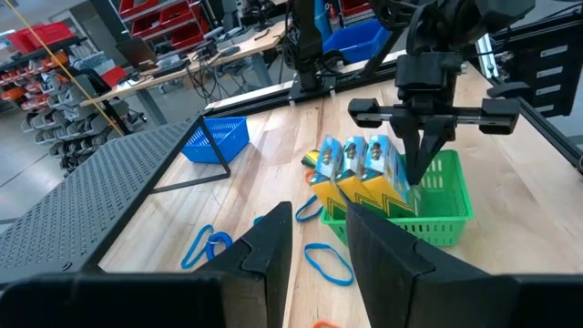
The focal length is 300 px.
Q1. Suppose the arm on whichever side of the frame is closer handles the green basket at (432, 230). Is that the right-side arm?
A1. Yes

Q2. For someone facing the lens head-on, which arm, right or left, would have to reach across their body to touch the small green-and-yellow crayon box at (385, 183)?
A2. Right

